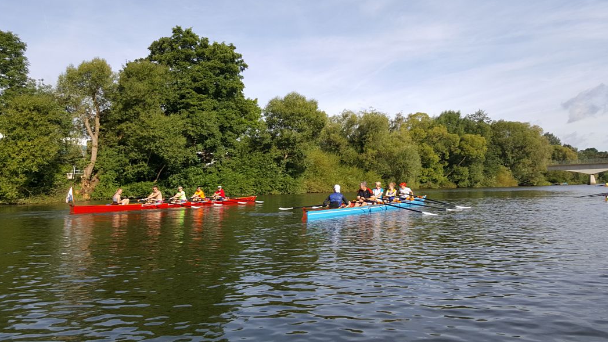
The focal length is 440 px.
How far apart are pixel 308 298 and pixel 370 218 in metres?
15.5

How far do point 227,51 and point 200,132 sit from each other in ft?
33.2

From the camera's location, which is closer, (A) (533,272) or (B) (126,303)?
(B) (126,303)

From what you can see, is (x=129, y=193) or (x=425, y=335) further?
(x=129, y=193)

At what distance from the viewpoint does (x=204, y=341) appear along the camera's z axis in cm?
637

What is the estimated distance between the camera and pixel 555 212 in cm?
2591

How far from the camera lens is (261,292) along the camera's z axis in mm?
8955

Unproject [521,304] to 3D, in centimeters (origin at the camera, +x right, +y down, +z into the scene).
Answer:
(392, 241, 790)

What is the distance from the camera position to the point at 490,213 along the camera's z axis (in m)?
26.1

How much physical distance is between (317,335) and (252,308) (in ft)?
5.80

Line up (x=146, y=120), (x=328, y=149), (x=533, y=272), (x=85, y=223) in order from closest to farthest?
(x=533, y=272) → (x=85, y=223) → (x=146, y=120) → (x=328, y=149)

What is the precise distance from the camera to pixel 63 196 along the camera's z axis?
4091 cm

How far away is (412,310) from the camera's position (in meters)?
7.66

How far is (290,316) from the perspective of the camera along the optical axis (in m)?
7.49

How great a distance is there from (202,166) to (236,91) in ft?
32.7

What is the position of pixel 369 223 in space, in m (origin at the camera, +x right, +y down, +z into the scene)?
(3.14, 2.55, 21.13)

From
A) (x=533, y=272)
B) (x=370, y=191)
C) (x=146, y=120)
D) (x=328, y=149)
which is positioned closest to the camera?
(x=533, y=272)

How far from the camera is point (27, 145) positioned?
3656 cm

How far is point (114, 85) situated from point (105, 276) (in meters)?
37.4

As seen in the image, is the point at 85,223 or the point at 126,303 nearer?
the point at 126,303

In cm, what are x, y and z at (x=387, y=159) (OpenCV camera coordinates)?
(1318, -183, 6906)

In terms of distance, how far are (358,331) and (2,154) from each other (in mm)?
38168

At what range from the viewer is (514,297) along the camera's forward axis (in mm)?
8330
